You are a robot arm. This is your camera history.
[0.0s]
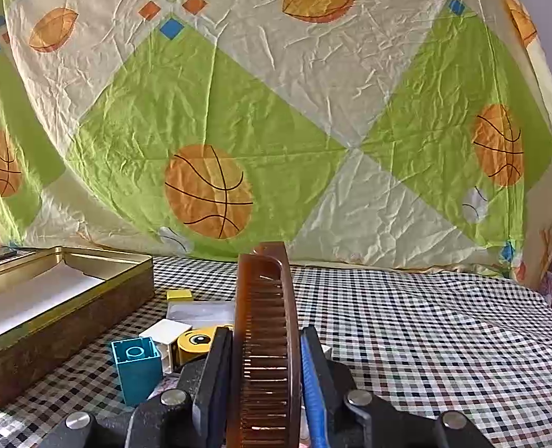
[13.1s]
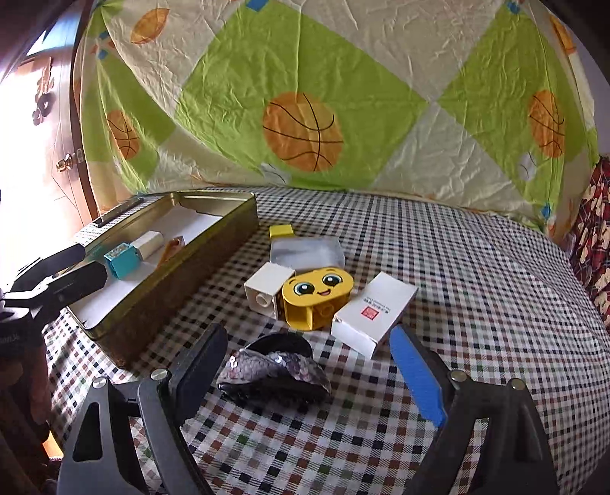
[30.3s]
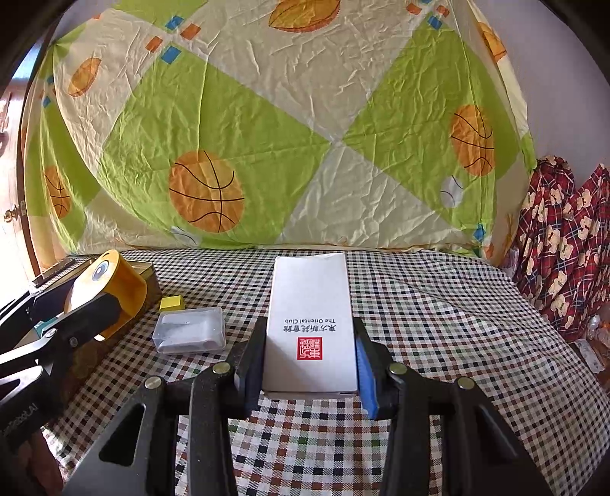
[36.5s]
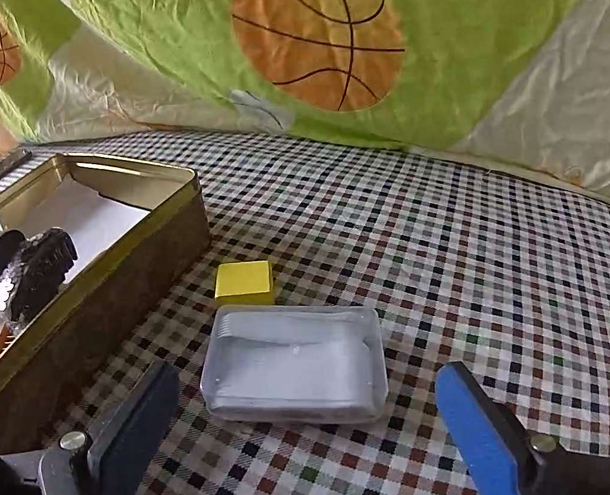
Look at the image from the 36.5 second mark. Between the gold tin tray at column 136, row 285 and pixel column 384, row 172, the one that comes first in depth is the gold tin tray at column 136, row 285.
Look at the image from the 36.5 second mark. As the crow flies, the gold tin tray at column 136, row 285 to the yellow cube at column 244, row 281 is 64 millimeters.
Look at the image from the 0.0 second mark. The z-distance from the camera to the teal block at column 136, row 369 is 178 millimeters.
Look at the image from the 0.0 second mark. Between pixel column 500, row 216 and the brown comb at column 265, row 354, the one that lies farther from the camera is pixel column 500, row 216.
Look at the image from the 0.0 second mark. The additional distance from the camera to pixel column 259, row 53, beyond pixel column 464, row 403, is 299 millimeters.
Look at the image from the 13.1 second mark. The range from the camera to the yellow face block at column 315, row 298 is 182 millimeters.
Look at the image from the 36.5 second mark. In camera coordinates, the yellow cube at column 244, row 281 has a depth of 183 millimeters.
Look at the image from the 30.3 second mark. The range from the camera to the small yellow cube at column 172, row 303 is 245 millimeters.
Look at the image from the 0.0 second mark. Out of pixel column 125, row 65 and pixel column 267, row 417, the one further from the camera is pixel column 125, row 65.
